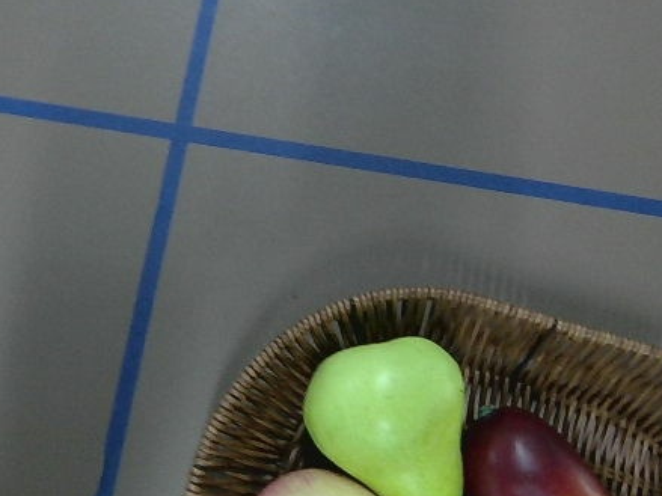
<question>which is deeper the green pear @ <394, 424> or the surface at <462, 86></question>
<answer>The surface at <462, 86></answer>
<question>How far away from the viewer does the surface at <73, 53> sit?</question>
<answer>39.8 cm</answer>
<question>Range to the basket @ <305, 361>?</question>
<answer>36.0 cm</answer>
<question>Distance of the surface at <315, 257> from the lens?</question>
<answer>39.6 cm</answer>
